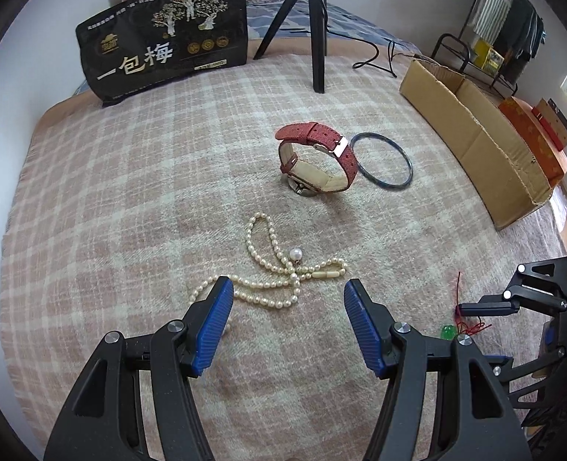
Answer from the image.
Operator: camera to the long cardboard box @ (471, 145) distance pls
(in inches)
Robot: Close to 7.2 in.
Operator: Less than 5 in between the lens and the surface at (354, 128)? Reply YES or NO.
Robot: NO
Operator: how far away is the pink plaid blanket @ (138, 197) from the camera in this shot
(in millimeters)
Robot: It's about 162 mm away.
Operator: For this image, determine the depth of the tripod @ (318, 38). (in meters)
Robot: Roughly 0.207 m from the viewpoint.
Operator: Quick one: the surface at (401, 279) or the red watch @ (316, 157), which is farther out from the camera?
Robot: That's the red watch @ (316, 157).
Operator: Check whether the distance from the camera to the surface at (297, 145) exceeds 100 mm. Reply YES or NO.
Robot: YES
